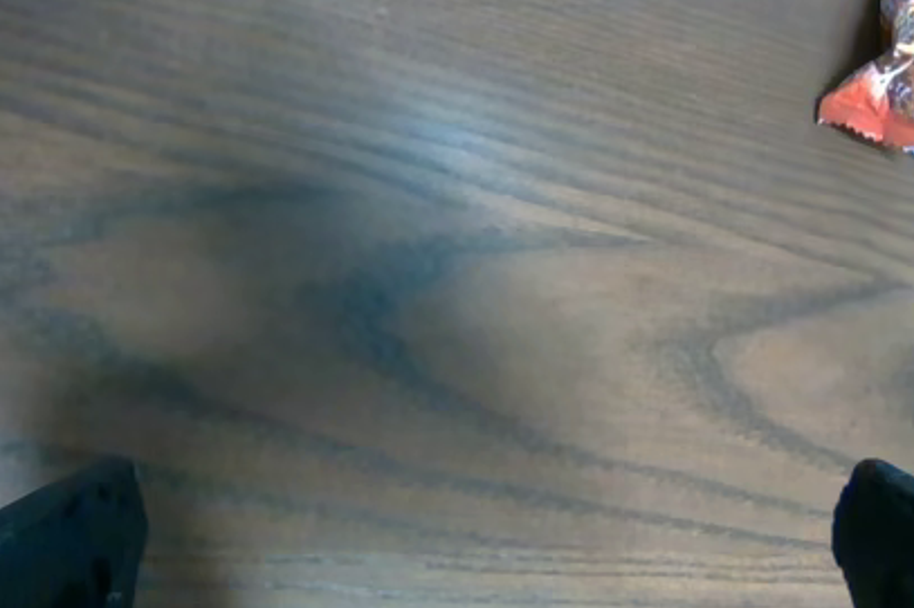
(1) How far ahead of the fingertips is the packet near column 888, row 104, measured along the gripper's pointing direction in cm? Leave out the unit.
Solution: 20.9
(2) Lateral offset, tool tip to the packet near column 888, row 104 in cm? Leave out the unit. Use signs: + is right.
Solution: 15.8
